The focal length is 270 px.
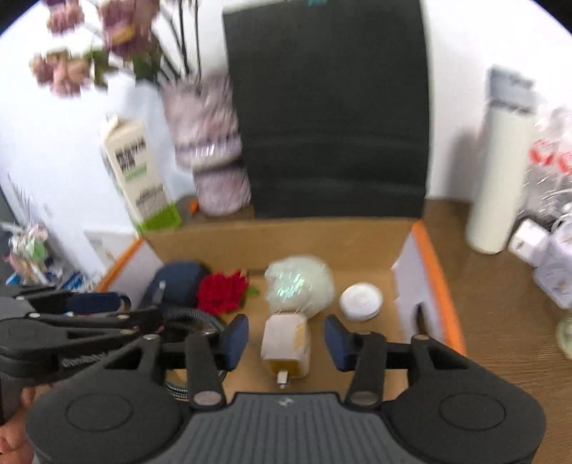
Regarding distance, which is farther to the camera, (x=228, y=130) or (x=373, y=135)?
(x=228, y=130)

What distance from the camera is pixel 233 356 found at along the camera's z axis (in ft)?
0.308

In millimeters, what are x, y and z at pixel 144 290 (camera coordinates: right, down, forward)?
(-177, 41, 292)

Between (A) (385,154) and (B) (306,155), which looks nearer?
(A) (385,154)

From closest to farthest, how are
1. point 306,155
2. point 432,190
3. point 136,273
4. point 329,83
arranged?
point 329,83 → point 136,273 → point 306,155 → point 432,190

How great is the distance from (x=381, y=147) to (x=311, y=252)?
0.154 m

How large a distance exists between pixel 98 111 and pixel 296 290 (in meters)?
0.714

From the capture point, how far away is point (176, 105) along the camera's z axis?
0.312 metres

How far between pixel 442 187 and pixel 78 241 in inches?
57.49

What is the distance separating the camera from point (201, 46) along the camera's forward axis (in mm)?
279

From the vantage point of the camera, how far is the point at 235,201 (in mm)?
436

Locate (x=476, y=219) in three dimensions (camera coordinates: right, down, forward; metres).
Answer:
(0.239, -0.048, 0.275)

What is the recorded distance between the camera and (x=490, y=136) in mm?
206

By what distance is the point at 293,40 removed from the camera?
0.234 metres

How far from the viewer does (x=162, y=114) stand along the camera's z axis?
0.460m

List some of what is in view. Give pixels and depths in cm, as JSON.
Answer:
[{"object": "white flask", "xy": [501, 164], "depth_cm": 20.9}, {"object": "wooden desk", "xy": [501, 321], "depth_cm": 20.7}, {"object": "white round lid", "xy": [361, 301], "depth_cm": 25.1}, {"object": "pale wrapped ball", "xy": [300, 285], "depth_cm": 21.9}]

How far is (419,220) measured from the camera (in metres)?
0.327

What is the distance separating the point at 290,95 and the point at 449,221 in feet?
0.926
